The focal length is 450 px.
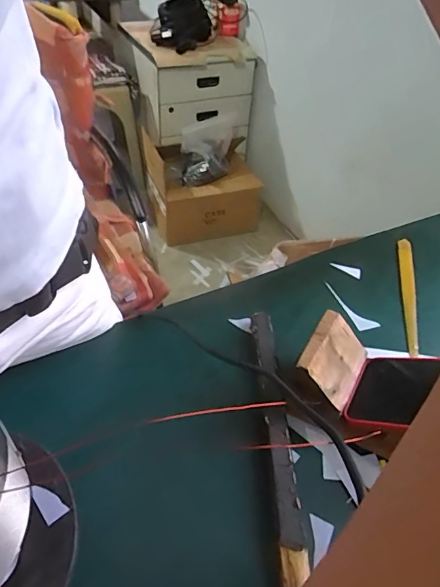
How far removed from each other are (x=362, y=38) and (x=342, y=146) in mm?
305

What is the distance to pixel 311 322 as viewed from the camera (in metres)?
0.49

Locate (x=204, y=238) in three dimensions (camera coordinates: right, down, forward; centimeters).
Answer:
(-5.9, -21.3, 174.4)

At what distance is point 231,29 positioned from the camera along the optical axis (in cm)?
169.7

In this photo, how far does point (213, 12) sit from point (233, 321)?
4.876 ft

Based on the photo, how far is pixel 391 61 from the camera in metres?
1.14

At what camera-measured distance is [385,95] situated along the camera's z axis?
1203 millimetres

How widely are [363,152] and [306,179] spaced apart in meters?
0.28

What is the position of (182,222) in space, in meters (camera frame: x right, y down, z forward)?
(-0.135, -0.256, 1.629)

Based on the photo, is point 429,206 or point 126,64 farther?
point 126,64

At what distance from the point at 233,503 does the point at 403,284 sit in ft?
1.14

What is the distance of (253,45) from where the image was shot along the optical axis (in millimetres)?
1626

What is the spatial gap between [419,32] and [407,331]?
83.5 centimetres

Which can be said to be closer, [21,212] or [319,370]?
[21,212]

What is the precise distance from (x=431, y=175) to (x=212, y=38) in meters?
0.95

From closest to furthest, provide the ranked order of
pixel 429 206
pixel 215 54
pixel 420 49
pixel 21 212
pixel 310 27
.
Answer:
pixel 21 212, pixel 420 49, pixel 429 206, pixel 310 27, pixel 215 54

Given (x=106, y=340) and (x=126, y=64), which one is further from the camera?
(x=126, y=64)

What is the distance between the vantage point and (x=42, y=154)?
29.2cm

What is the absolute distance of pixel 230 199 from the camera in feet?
5.38

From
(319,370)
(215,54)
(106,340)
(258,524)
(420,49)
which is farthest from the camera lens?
(215,54)

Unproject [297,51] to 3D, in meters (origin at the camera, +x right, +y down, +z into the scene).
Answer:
(0.251, -0.781, 1.462)

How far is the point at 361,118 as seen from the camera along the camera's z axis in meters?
1.32

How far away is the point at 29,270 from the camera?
1.011 feet
